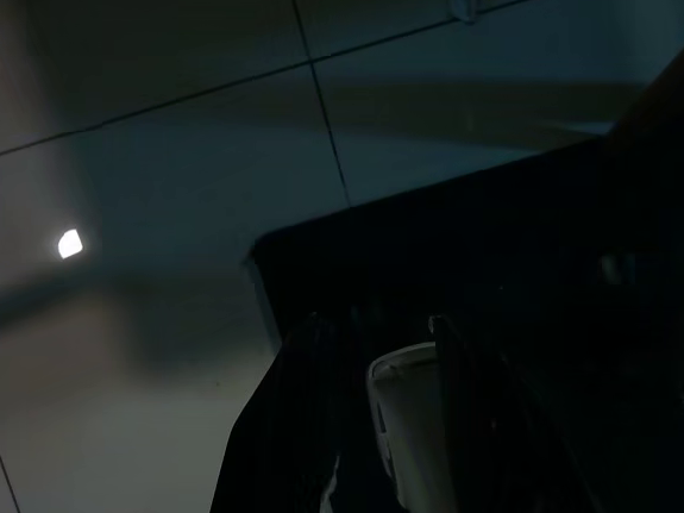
* **the surface at (x=322, y=54) z-depth:** 62.0 centimeters
* **the surface at (x=55, y=113) depth value:** 62.9 centimeters
* **the surface at (x=202, y=326) depth from viewpoint:** 64.6 centimeters
* **the surface at (x=274, y=24) z-depth:** 61.9 centimeters
* **camera-to-surface at (x=170, y=421) distance:** 65.8 centimeters
